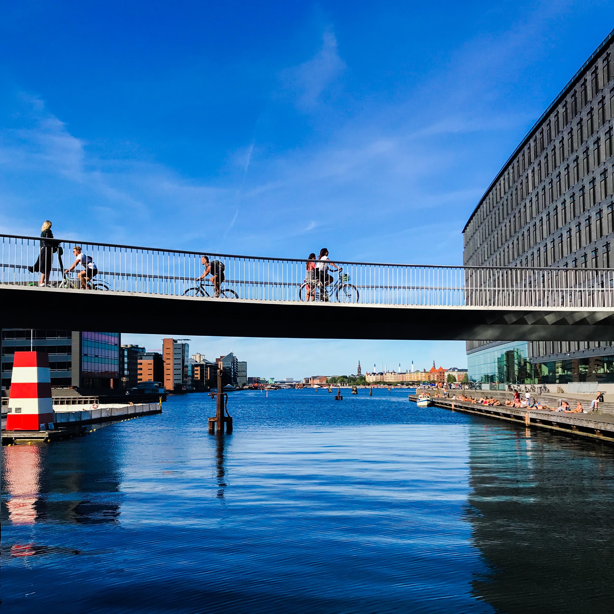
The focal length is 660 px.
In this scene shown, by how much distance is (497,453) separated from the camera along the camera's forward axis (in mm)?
35969

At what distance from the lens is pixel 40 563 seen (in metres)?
14.1

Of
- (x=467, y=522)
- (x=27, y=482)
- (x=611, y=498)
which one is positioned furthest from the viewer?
(x=27, y=482)

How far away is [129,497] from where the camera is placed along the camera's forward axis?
72.7ft

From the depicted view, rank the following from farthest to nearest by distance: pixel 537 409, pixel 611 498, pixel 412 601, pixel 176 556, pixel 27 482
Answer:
pixel 537 409 > pixel 27 482 > pixel 611 498 > pixel 176 556 > pixel 412 601

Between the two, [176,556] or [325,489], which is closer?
[176,556]

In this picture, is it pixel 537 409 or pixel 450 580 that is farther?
pixel 537 409

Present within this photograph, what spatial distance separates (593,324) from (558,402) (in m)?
35.9

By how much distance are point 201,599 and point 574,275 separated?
1856 inches

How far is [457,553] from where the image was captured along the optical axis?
14219 mm

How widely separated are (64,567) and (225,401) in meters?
36.0

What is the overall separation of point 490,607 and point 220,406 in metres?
42.6

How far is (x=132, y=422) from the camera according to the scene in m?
74.6

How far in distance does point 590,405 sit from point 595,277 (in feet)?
46.7

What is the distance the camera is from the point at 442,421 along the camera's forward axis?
6919cm

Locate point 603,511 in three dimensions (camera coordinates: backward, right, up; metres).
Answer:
(-19.53, 8.82, -6.08)

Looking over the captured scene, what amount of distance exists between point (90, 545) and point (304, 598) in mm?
6325

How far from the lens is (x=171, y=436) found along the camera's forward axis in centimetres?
5369

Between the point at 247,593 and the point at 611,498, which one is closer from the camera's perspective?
the point at 247,593

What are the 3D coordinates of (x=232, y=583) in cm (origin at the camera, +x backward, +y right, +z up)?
(-1247, -142, -526)

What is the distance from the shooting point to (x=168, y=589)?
40.0 feet

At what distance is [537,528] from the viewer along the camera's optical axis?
17125 mm

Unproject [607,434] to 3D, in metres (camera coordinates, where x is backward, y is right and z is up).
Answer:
(-38.97, 17.87, -7.59)
